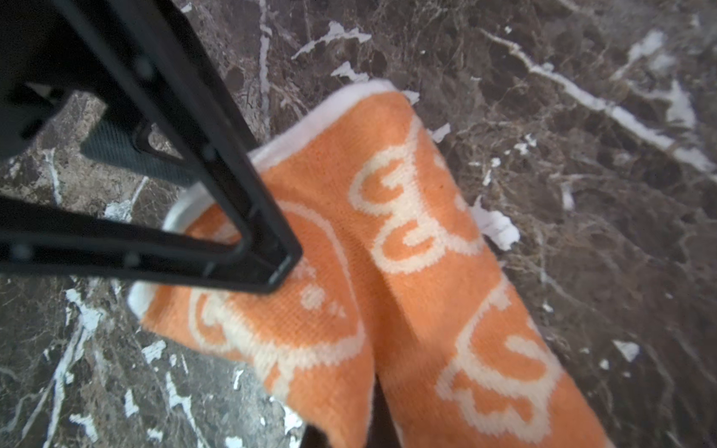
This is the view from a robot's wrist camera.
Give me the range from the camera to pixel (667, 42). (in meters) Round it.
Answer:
Roughly 0.13 meters.
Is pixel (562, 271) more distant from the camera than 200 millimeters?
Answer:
No.
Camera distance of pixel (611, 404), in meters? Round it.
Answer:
Roughly 0.10 meters.
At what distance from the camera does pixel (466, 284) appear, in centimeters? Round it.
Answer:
Roughly 11 centimeters.
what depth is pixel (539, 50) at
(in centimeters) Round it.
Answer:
Roughly 14 centimeters.
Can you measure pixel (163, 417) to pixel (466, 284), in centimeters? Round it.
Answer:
Roughly 15 centimeters.
